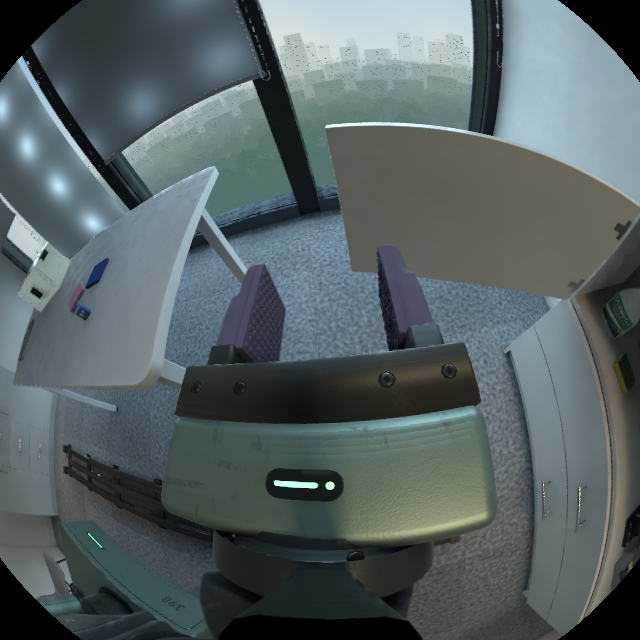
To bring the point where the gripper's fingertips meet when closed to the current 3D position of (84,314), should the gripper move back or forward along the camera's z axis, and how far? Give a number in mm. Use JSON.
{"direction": "forward", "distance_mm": 233}

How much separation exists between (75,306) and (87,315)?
40 millimetres

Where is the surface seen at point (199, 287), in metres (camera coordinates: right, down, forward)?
(-0.761, -0.205, 1.380)

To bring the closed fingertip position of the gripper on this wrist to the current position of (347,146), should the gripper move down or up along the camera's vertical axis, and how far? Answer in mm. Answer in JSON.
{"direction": "up", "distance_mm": 243}

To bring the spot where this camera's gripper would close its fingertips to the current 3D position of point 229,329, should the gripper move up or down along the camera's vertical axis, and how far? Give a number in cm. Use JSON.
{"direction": "down", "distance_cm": 2.5}

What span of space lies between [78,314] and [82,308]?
19 millimetres

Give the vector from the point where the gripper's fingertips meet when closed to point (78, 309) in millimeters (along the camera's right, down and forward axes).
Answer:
(-545, -2, 215)

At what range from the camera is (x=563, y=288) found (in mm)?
394

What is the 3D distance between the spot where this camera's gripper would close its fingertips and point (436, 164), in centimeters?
31.9

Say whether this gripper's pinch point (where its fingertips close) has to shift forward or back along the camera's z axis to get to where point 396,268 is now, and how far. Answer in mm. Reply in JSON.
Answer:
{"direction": "back", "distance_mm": 33}

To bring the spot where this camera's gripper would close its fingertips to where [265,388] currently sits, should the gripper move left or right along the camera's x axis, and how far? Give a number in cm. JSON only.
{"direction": "left", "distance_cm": 1.9}

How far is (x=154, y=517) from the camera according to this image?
0.738m

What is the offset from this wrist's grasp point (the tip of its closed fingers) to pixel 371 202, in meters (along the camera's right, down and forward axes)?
(0.089, -0.190, 0.261)

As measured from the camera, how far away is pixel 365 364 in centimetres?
6.6

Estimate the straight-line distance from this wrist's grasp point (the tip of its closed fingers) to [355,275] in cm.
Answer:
107.8

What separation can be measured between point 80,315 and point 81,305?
0.078 ft

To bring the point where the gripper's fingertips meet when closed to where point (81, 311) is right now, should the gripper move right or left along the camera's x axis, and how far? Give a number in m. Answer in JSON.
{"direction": "left", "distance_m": 0.544}

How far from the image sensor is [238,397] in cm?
6.7

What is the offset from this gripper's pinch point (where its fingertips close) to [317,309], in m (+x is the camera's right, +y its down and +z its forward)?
(-0.015, -0.028, 1.001)

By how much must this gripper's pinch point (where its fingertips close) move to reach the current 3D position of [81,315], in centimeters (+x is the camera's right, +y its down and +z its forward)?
(-54.8, 1.1, 22.7)
